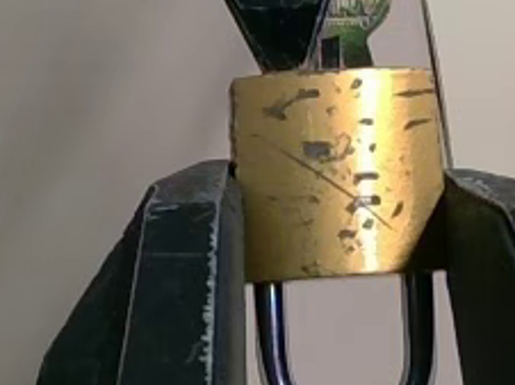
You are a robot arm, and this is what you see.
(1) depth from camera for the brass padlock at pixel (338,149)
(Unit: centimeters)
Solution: 9.8cm
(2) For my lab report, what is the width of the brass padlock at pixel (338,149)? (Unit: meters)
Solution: 0.024m
